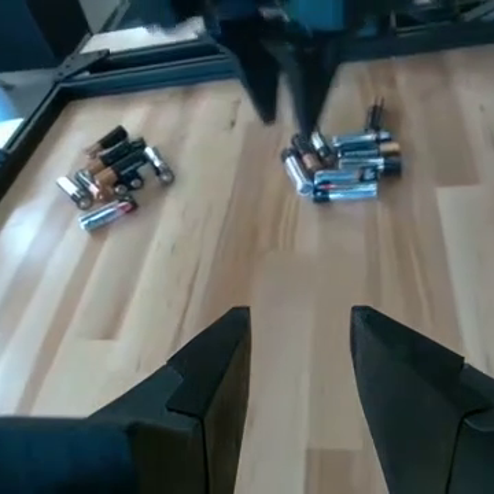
Estimate how much forward motion is left before the fingertips draw even with the silvery-grey battery at <78, 194>. Use a full sentence.
Answer:
The remaining forward travel before the fingers are even with the silvery-grey battery at <78, 194> is 300 millimetres.
If you want to line up with the silvery-grey battery at <78, 194>, is it a left or a right move? Use a full sentence.
Answer:
Aligning the TCP with the silvery-grey battery at <78, 194> requires a shift to the left.
